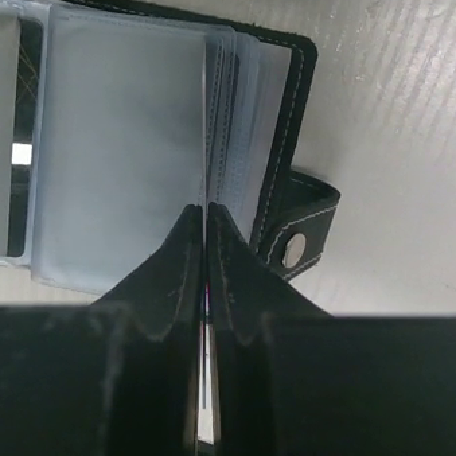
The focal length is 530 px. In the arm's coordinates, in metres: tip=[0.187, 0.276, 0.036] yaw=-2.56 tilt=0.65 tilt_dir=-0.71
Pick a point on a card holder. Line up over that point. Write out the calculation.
Card holder: pixel (238, 78)
Where the gripper would land: (217, 199)
Error right in the image ≈ 0.006 m
Error up in the image ≈ 0.038 m
Image right, in the arm's axes = (cos(yaw), sin(yaw)) = (cos(-2.56), sin(-2.56)) = (-0.836, -0.549)
Image up, in the arm's axes = (-sin(yaw), cos(yaw)) = (0.549, -0.836)
Move = error right · image right + error up · image up = 0.006 · (-0.836, -0.549) + 0.038 · (0.549, -0.836) = (0.016, -0.035) m
Target = tip + move = (0.187, 0.276) + (0.016, -0.035) = (0.203, 0.241) m
Length of the move = √(0.016² + (-0.035)²) = 0.038 m
Lined up to begin with (within 0.02 m)? 0.038 ≥ 0.02, so no
